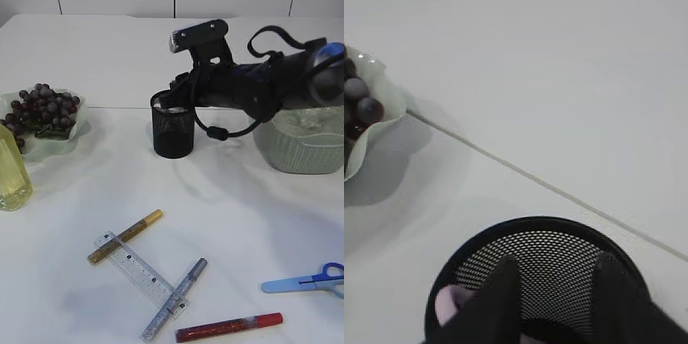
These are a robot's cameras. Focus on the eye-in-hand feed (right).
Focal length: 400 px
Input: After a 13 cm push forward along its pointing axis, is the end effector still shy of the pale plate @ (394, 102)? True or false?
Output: True
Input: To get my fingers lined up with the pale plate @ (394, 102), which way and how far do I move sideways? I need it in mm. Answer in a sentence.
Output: The lateral shift required before the jaws line up with the pale plate @ (394, 102) is 121 mm to the left.
